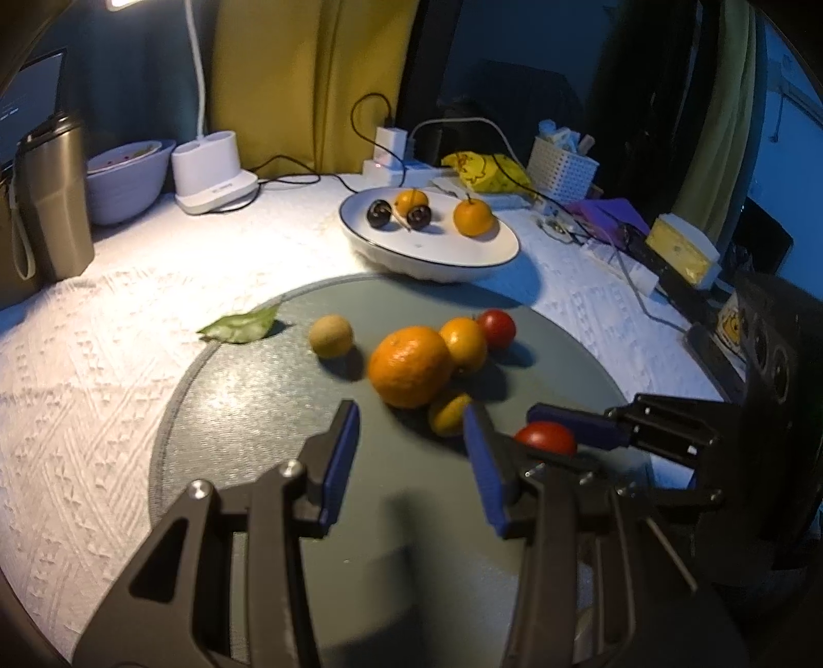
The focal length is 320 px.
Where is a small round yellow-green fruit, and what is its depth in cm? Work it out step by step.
Location: (329, 335)
Edges: (309, 340), (352, 331)
Span in pixels = sqrt((352 - 309)^2 + (340 - 331)^2) = 44 px
True span ≈ 2.5 cm
Depth = focal length * true span / span in pixels = 320 * 2.5 / 44 = 18.2 cm
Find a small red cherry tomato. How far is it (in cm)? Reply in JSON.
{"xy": [550, 437], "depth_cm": 13.4}
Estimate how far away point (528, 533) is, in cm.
6.2
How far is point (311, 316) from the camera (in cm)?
20.8
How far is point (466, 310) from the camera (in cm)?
24.3
